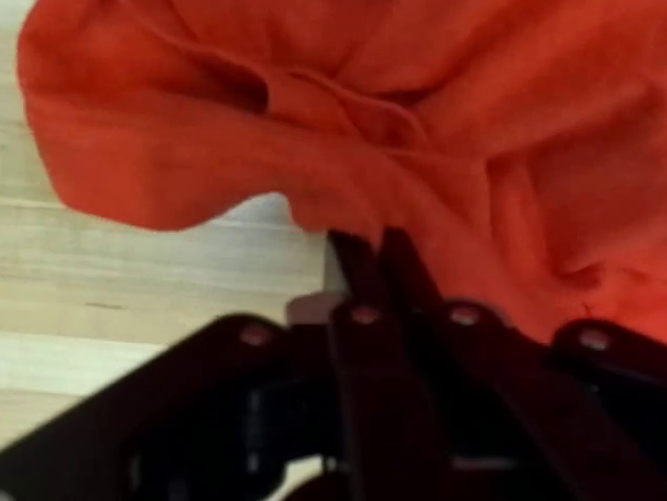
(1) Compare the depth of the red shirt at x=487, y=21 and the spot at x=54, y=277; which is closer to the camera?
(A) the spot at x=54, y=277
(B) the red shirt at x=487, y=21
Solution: B
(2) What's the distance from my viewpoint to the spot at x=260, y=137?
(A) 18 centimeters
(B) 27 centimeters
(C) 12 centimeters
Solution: A
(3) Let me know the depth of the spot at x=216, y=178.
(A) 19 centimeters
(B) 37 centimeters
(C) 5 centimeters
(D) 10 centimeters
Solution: A
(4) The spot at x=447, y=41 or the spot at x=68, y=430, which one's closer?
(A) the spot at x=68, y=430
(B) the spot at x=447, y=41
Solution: A
